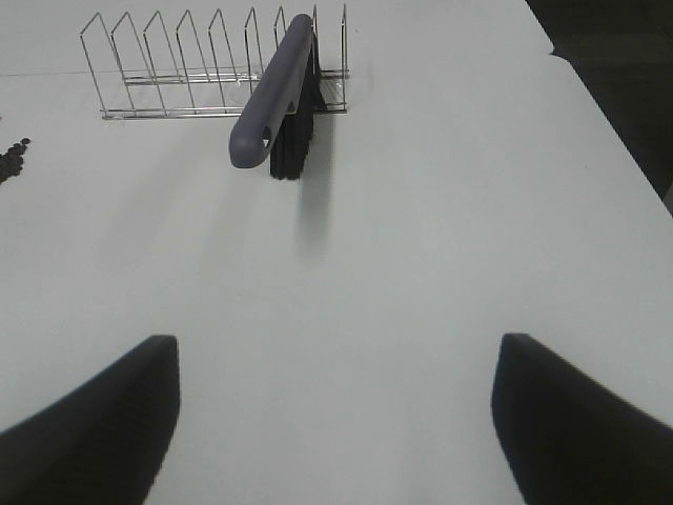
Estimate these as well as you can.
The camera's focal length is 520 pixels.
the brush at (276, 95) L/R of the fingertips = left
end effector approach distance the brush at (276, 95) (inches) = 14
the brush at (276, 95) vertical offset from gripper line, end-effector frame (inches; positive means up) = 1
